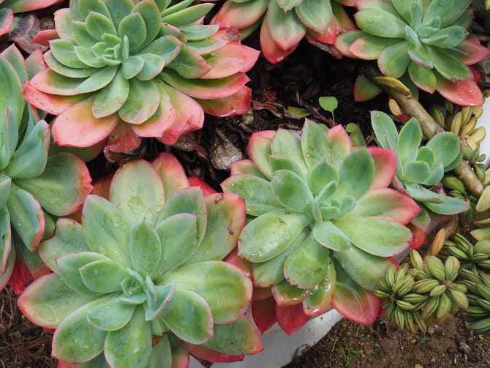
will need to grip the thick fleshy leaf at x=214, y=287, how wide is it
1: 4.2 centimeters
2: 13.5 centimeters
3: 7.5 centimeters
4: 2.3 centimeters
1

